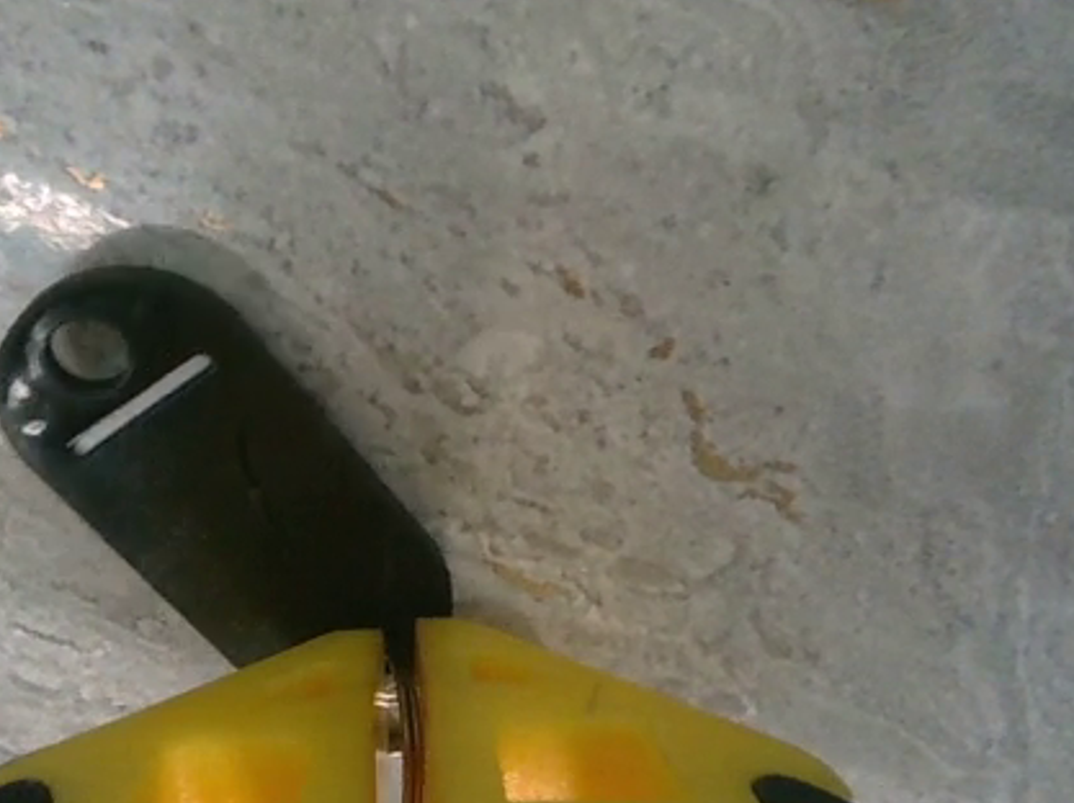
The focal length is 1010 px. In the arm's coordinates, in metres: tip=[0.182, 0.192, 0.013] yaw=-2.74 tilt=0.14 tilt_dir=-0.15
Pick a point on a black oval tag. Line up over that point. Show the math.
Black oval tag: pixel (197, 461)
Where the gripper would land: (407, 648)
Error right in the picture ≈ -0.017 m
Error up in the picture ≈ 0.024 m
Picture right, in the arm's axes = (cos(yaw), sin(yaw)) = (cos(-2.74), sin(-2.74)) = (-0.920, -0.391)
Picture up, in the arm's axes = (-sin(yaw), cos(yaw)) = (0.391, -0.920)
Move = error right · picture right + error up · picture up = -0.017 · (-0.920, -0.391) + 0.024 · (0.391, -0.920) = (0.025, -0.015) m
Goal = tip + move = (0.182, 0.192) + (0.025, -0.015) = (0.207, 0.177) m
Length of the move = √(0.025² + (-0.015)²) = 0.029 m
Lined up already (within 0.02 m)? 0.029 ≥ 0.02, so no
